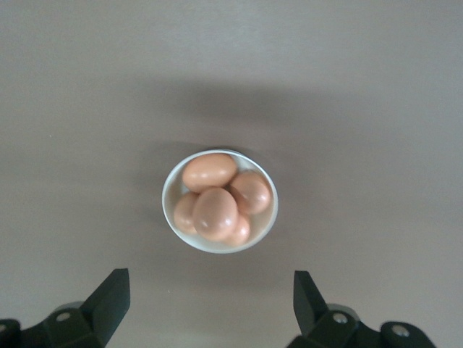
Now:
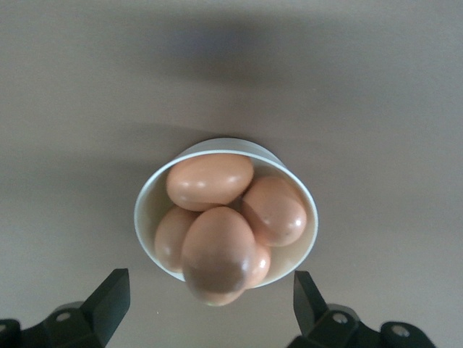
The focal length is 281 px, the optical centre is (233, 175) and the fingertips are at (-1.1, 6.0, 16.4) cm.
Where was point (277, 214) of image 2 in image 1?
[251, 191]
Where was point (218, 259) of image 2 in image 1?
[214, 216]
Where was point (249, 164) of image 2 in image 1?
[234, 162]
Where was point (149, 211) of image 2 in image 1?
[171, 194]
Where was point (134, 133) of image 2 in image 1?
[159, 147]
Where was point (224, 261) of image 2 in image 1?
[217, 218]
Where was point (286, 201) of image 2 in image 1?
[257, 183]
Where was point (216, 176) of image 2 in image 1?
[213, 169]
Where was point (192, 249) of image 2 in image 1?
[198, 211]
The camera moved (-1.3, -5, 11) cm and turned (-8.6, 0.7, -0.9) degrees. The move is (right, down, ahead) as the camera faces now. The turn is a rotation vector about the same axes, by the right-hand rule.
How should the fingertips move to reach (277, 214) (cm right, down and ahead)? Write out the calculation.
Same point in image 1: (251, 191)
Lens distortion: small
Corrected for the turn = (251, 191) rotated by (8.6, -0.7, 0.9) degrees = (248, 149)
Parallax in y = 149 - 214 = -65 px
Pixels from centre = 149 - 175 = -26 px
Depth = (focal length × move down - pixels from centre × move ahead) / parallax = (281 × (-5) - (-26) × 11) / (-65) = (-1405 - (-286)) / (-65) = -1119 / (-65) = 17.2 cm
Right of the camera = (x - centre x) × depth / focal length = (277 - 233) × 17.2 / 281 = 2.7 cm
Down from the camera = (y - centre y) × depth / focal length = (214 - 175) × 17.2 / 281 = 2.4 cm
Offset = (right, down, depth) - fingertips = (2.7, 2.4, 17.2) - (-1.1, 6.0, 16.4) = (3.8, -3.6, 0.8) cm
Between the fingers? no
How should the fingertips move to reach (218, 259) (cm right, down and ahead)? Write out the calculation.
Same point in image 1: (214, 216)
Lens distortion: small
Corrected for the turn = (214, 216) rotated by (8.6, -0.7, 0.9) degrees = (210, 173)
Parallax in y = 173 - 259 = -86 px
Pixels from centre = 173 - 175 = -2 px
Depth = (focal length × move down - pixels from centre × move ahead) / parallax = (281 × (-5) - (-2) × 11) / (-86) = (-1405 - (-22)) / (-86) = -1383 / (-86) = 16.1 cm
Right of the camera = (x - centre x) × depth / focal length = (218 - 233) × 16.1 / 281 = -0.9 cm
Down from the camera = (y - centre y) × depth / focal length = (259 - 175) × 16.1 / 281 = 4.8 cm
Offset = (right, down, depth) - fingertips = (-0.9, 4.8, 16.1) - (-1.1, 6.0, 16.4) = (0.2, -1.2, -0.3) cm
Between the fingers? maybe
